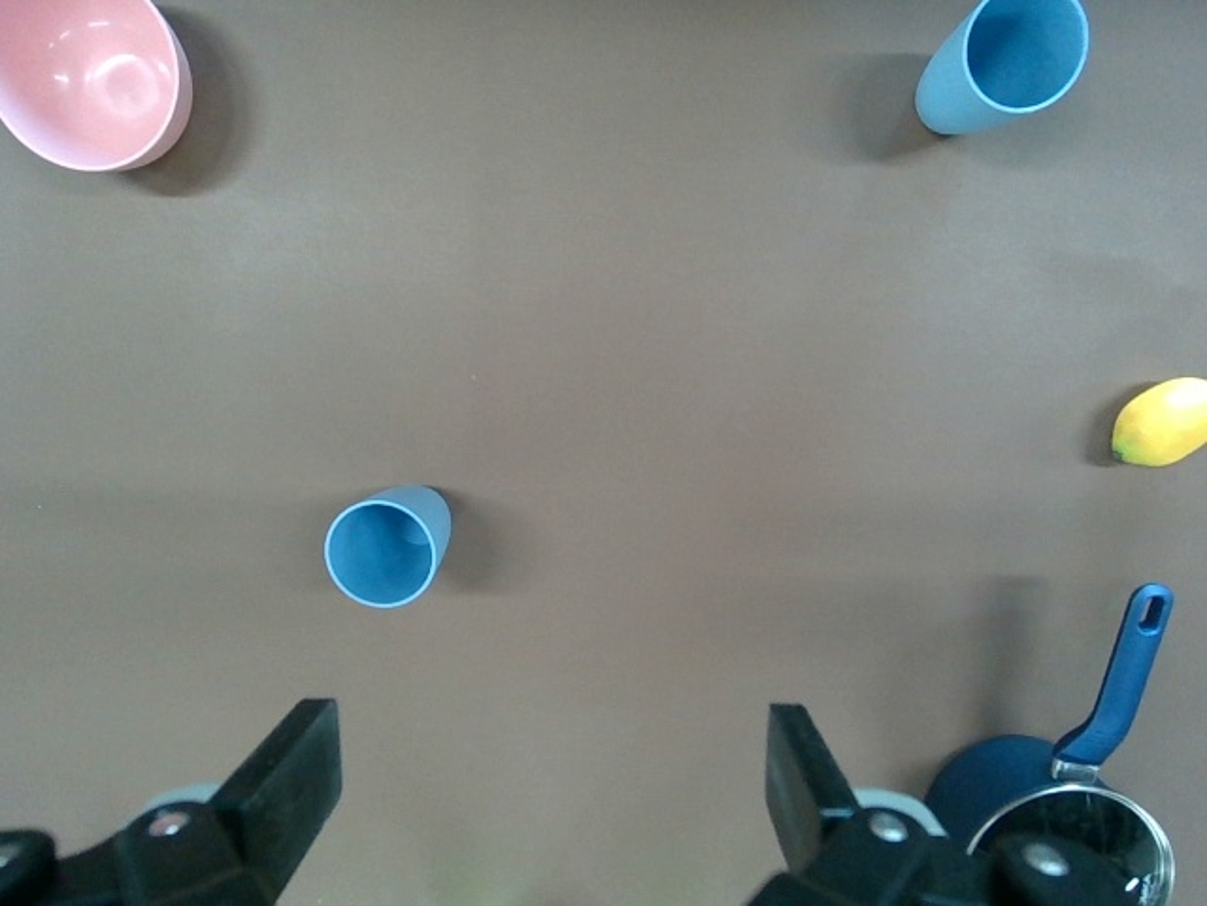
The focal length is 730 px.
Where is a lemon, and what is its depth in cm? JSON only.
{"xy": [1160, 423], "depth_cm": 56.0}
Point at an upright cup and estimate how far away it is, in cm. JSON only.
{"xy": [389, 548], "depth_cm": 58.1}
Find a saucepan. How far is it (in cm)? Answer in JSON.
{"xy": [1055, 814], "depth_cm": 58.2}
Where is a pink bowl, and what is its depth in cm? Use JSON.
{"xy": [91, 80], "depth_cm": 54.1}
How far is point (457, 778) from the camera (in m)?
0.661
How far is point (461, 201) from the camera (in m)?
0.570
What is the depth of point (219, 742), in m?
0.655
